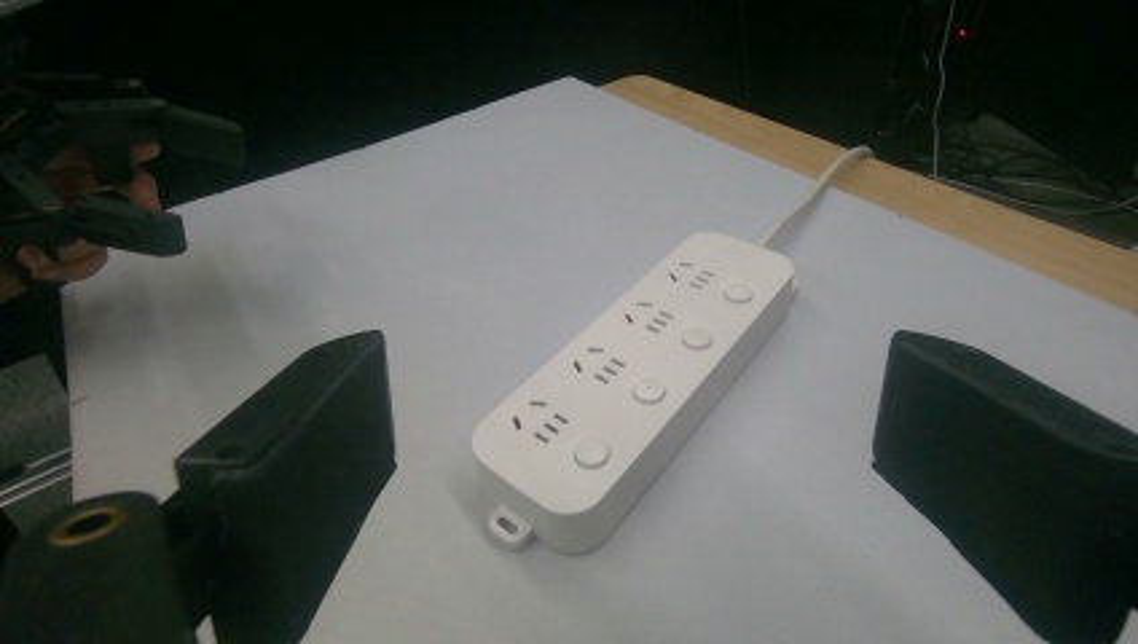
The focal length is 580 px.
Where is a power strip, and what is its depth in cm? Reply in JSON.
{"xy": [578, 438], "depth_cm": 24.4}
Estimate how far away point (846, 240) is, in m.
0.381
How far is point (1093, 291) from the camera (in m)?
0.353
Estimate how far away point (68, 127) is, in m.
0.298
